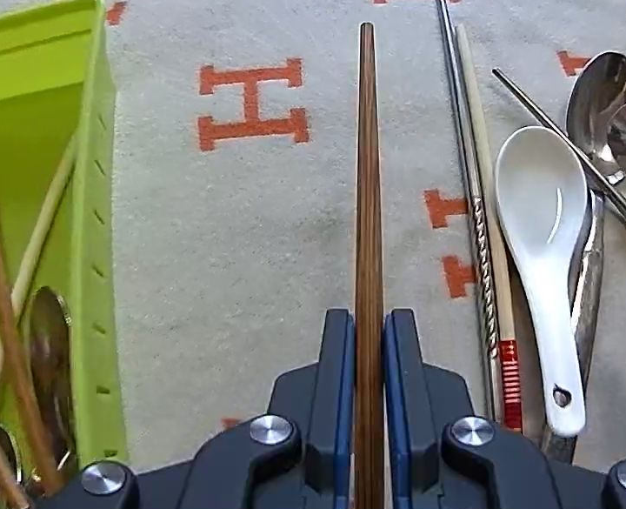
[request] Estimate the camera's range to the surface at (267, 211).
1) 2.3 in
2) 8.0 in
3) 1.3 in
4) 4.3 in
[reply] 2
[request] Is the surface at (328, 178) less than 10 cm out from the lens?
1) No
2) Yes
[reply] 1
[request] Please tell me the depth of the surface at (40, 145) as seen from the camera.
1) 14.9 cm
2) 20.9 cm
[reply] 2
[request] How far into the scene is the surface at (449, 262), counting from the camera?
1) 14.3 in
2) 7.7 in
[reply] 2
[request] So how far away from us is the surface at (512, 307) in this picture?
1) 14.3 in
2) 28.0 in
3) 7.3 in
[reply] 3
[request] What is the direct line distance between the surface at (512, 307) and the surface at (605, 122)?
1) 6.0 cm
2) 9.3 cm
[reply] 2
